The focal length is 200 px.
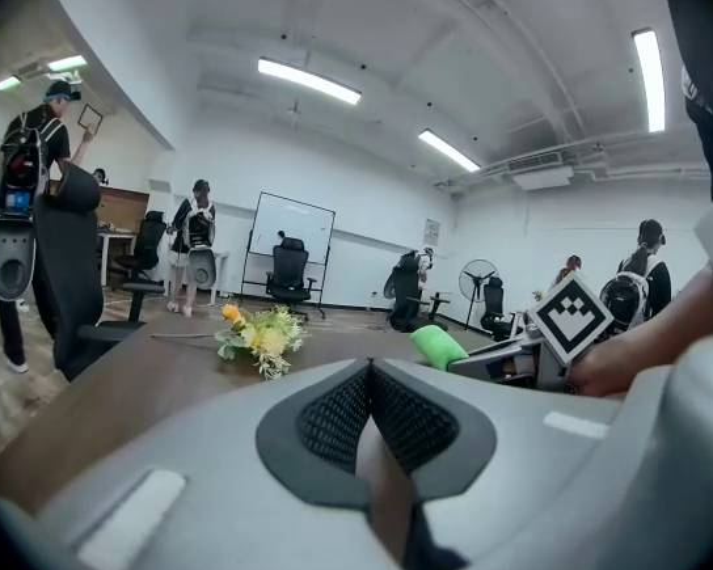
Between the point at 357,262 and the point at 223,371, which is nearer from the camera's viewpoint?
the point at 223,371

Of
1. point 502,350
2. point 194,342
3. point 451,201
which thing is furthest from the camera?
point 451,201

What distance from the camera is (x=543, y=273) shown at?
247.7cm

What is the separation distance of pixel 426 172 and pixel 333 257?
105.05 inches

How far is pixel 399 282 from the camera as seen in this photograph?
209.4 centimetres

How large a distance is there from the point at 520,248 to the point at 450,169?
81.64 inches

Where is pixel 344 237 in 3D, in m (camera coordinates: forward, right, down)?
(3.403, -0.224, -0.830)

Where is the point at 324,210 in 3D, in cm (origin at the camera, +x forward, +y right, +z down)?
(293.3, -51.2, -116.4)

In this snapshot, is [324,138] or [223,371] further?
[324,138]

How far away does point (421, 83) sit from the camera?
5.426ft

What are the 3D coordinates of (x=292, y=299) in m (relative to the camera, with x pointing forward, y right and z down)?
(2.353, -0.769, 0.181)

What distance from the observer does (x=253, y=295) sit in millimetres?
2941

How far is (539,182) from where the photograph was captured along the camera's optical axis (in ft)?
7.11

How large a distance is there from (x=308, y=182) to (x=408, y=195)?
2011mm

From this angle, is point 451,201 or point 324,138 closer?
point 324,138

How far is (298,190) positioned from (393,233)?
1.94 meters

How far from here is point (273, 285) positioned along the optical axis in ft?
8.42

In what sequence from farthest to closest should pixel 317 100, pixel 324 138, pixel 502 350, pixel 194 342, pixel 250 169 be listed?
1. pixel 324 138
2. pixel 250 169
3. pixel 317 100
4. pixel 194 342
5. pixel 502 350

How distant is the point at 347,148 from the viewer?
306.5cm

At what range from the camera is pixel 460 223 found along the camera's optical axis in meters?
4.07

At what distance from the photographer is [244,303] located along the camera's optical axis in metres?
2.74

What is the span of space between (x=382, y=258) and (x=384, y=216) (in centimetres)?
81.5

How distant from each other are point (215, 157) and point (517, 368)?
3.74 meters
